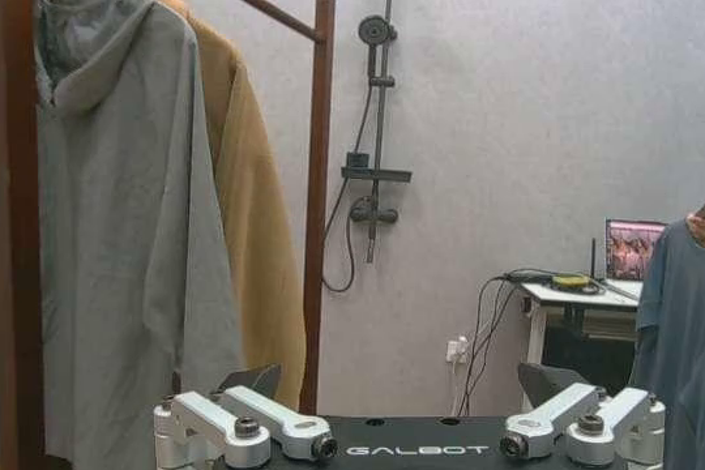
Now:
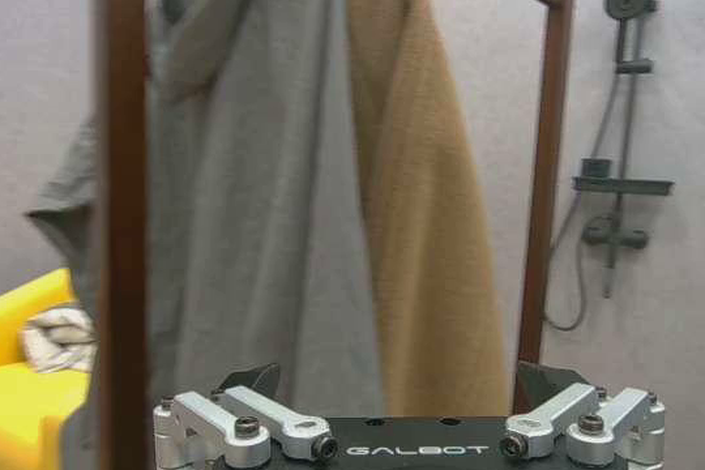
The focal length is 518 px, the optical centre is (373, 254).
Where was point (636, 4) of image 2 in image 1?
[381, 34]
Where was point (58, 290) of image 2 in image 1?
out of view
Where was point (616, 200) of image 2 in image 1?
[374, 185]
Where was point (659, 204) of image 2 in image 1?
[404, 189]
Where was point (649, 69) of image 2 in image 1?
[393, 84]
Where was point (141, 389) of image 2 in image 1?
[41, 327]
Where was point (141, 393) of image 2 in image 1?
[41, 330]
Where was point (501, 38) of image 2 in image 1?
[278, 46]
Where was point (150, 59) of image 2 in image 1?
[38, 85]
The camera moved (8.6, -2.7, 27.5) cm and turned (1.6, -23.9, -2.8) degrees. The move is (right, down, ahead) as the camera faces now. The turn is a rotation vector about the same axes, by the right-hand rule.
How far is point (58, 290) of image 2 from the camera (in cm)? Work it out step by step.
Match in image 1: out of view, so can't triangulate
Estimated depth ≈ 175.7 cm
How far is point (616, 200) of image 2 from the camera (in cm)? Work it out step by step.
Match in image 1: (374, 185)
Lens distortion: small
Corrected for the turn = (374, 185) rotated by (-1.6, 23.9, 2.8) degrees = (607, 200)
Disparity in x = 607 - 616 = -9 px, too small to triangulate
Estimated depth ≈ 159.4 cm
